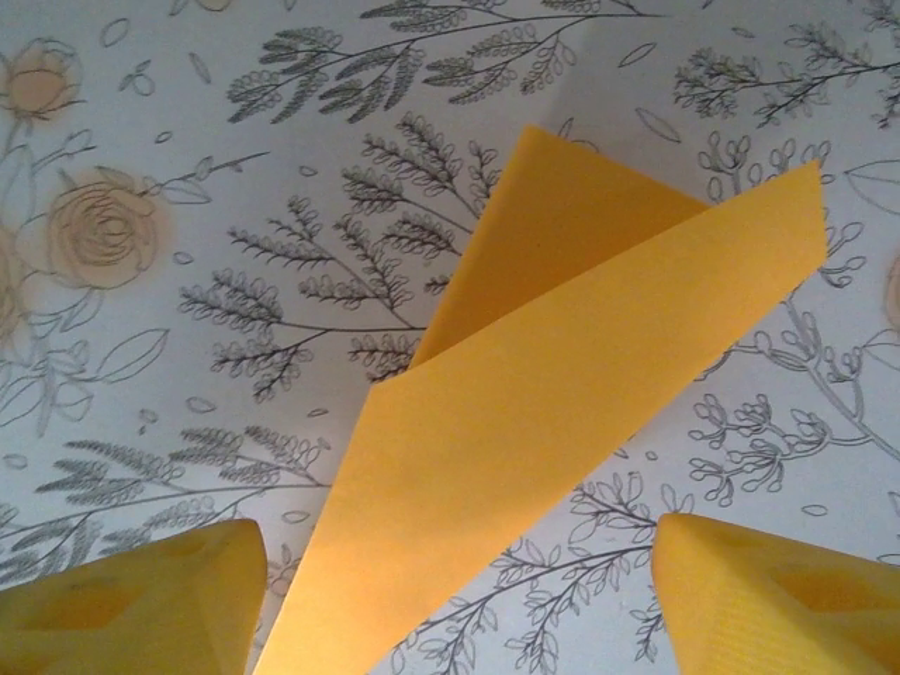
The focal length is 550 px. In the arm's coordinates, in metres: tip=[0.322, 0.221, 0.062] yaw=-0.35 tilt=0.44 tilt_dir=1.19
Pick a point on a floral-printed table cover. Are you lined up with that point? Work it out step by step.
Floral-printed table cover: at (213, 169)
Spot straight below the gripper: (458, 514)
Error right in the picture ≈ -0.059 m
Error up in the picture ≈ 0.079 m
Picture right, in the arm's axes = (cos(yaw), sin(yaw)) = (cos(-0.35), sin(-0.35)) = (0.939, -0.343)
Picture up, in the arm's axes = (-sin(yaw), cos(yaw)) = (0.343, 0.939)
Move = error right · picture right + error up · picture up = -0.059 · (0.939, -0.343) + 0.079 · (0.343, 0.939) = (-0.028, 0.094) m
Target = tip + move = (0.322, 0.221) + (-0.028, 0.094) = (0.294, 0.315) m
Distance to move = √((-0.028)² + 0.094²) = 0.098 m
Lined up (within 0.02 m)? 0.098 ≥ 0.02, so no
